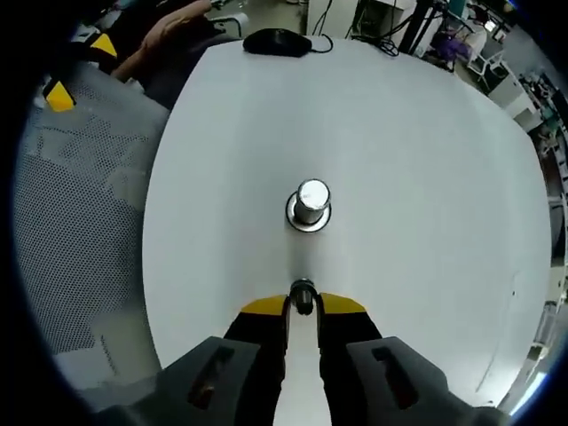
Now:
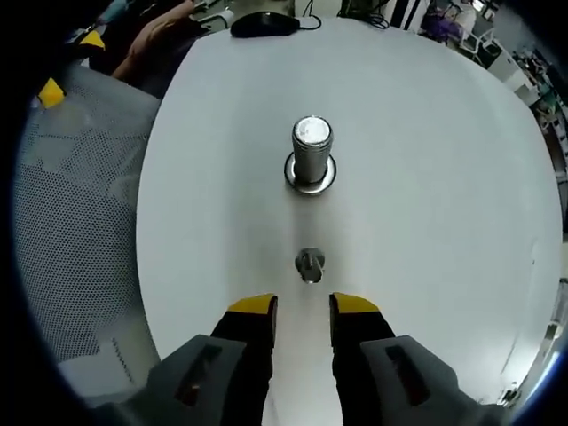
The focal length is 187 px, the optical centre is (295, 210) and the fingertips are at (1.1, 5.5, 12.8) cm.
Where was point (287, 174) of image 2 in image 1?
[288, 212]
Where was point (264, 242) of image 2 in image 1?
[262, 263]
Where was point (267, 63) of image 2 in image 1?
[277, 86]
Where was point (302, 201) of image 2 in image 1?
[299, 237]
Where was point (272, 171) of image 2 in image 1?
[273, 204]
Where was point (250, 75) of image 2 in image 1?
[259, 99]
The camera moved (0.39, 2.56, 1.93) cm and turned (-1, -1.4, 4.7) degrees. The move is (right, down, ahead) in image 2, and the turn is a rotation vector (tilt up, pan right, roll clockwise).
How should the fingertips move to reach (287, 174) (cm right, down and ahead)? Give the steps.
In image 1: (288, 212)
Lens distortion: small
Corrected for the turn = (288, 212) rotated by (1, 1.4, -4.7) degrees = (293, 209)
Shift in y = 209 - 174 = 35 px
Pixels from centre = 209 - 210 = -1 px
Depth = (focal length * move down - pixels from centre * move ahead) / shift = (187 * 2.56 - (-1) * 1.93) / 35 = (478.72 - (-1.93)) / 35 = 480.65 / 35 = 13.7 cm
Right of the camera = (x - centre x) * depth / focal length = (287 - 295) * 13.7 / 187 = -0.6 cm
Down from the camera = (y - centre y) * depth / focal length = (174 - 210) * 13.7 / 187 = -2.6 cm
From the fingertips = (right, down, depth) - fingertips = (-0.6, -2.6, 13.7) - (1.1, 5.5, 12.8) = (-1.7, -8.1, 0.9) cm
If I closed now, would that point be between the fingertips? no
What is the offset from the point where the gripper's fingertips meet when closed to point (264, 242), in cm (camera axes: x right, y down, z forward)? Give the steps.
In image 1: (262, 263)
Lens distortion: too large to triangulate
Depth by eye ≈ 14.2 cm
Right of the camera = (x - centre x) * depth / focal length = (264 - 295) * 14.2 / 187 = -2.4 cm
Down from the camera = (y - centre y) * depth / focal length = (242 - 210) * 14.2 / 187 = 2.4 cm
From the fingertips = (right, down, depth) - fingertips = (-2.4, 2.4, 14.2) - (1.1, 5.5, 12.8) = (-3.5, -3.1, 1.4) cm
If I closed now, would that point be between the fingertips? no
